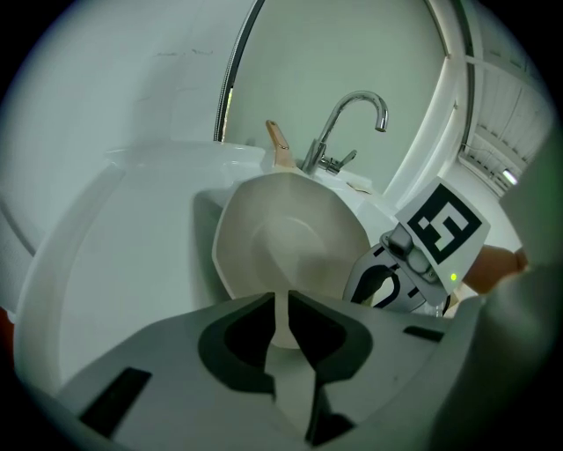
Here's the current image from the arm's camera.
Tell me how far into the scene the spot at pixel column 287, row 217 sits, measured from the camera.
Approx. 31.8 centimetres.
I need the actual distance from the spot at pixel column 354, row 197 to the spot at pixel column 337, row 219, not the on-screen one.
Approx. 24.4 centimetres.
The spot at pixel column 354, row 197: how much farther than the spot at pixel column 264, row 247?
Approx. 22.0 centimetres.
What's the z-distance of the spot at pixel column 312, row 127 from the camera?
Approx. 46.3 centimetres.
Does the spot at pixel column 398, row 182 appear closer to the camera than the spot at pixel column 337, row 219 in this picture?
No.
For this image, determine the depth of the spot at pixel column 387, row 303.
Approx. 11.6 centimetres.
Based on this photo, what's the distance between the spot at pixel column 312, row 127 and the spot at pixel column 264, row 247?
Approx. 51.4 centimetres.
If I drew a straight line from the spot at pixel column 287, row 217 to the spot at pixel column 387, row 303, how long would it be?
Approx. 25.4 centimetres.
